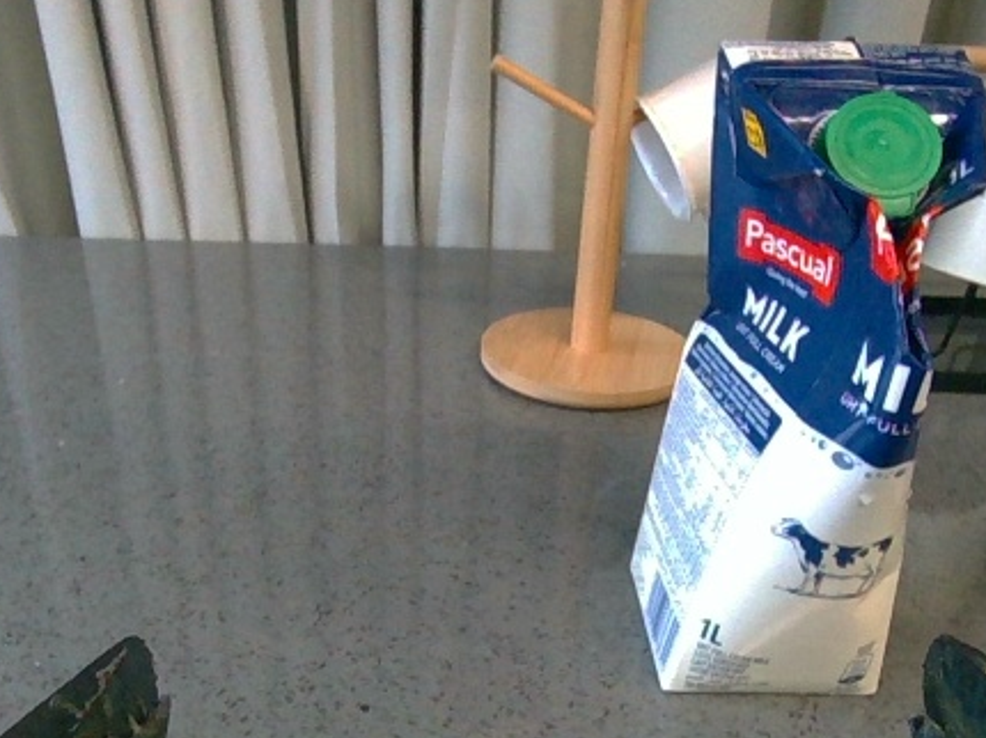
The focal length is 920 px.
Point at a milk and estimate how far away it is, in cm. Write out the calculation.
Pixel: (799, 402)
Opposite edges: (754, 691), (865, 50)
Size in pixels = √((865 - 754)² + (691 - 50)²) = 651 px
Real size ≈ 19.6 cm
Depth = focal length × real size / size in pixels = 920 × 19.6 / 651 = 27.7 cm
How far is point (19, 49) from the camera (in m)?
0.698
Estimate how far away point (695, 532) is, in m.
0.296
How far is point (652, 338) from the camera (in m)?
0.551
